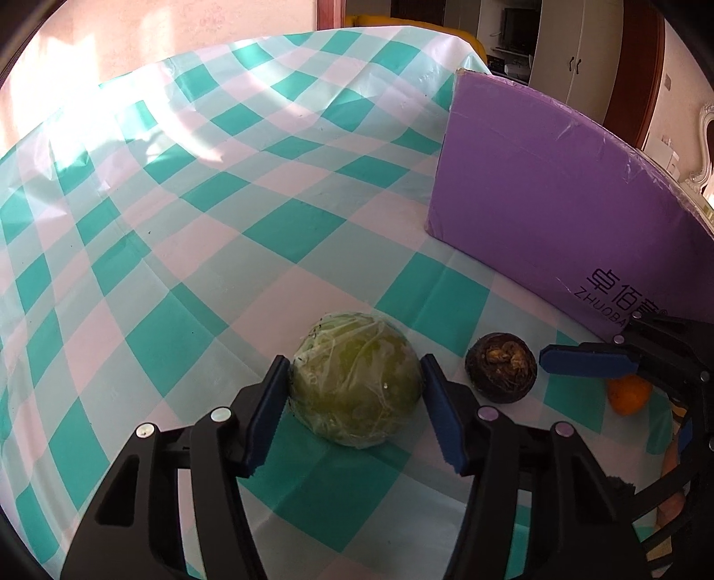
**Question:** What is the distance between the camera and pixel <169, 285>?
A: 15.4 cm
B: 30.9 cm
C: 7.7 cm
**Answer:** A

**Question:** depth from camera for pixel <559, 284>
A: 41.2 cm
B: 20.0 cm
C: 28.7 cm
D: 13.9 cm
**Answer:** D

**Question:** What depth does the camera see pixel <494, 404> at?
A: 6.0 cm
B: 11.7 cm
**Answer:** B

